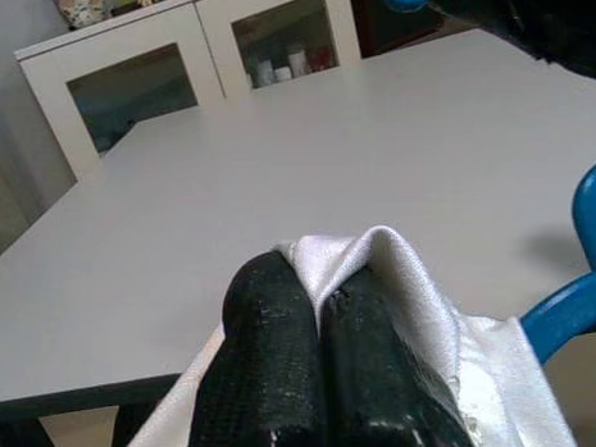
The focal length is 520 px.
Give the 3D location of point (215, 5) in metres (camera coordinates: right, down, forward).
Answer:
(-0.176, -0.464, 1.108)

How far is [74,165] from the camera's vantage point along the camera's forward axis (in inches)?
41.16

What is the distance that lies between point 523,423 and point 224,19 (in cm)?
115.8

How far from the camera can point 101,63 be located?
102.3 centimetres

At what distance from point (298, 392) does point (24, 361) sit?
339mm

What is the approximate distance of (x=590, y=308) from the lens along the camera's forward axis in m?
0.09

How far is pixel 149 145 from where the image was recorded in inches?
30.17

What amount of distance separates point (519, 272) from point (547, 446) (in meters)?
0.21

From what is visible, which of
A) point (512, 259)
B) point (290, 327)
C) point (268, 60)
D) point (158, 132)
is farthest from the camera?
point (268, 60)

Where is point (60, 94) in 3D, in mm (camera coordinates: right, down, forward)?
(-467, -255, 997)

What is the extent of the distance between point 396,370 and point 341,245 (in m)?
0.03

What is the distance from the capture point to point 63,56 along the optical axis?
98.2 centimetres

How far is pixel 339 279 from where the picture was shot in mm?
79

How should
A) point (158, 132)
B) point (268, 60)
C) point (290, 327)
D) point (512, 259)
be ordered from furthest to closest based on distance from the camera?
point (268, 60) > point (158, 132) > point (512, 259) > point (290, 327)

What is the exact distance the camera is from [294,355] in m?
0.07

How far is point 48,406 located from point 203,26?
96.9cm

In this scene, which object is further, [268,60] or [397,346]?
[268,60]

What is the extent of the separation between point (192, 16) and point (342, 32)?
377mm

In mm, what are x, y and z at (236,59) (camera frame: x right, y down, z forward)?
(-139, -366, 1165)

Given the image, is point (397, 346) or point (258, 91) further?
point (258, 91)

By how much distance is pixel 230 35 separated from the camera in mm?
1142

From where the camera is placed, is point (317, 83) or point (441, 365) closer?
point (441, 365)

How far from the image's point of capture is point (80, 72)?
3.305ft
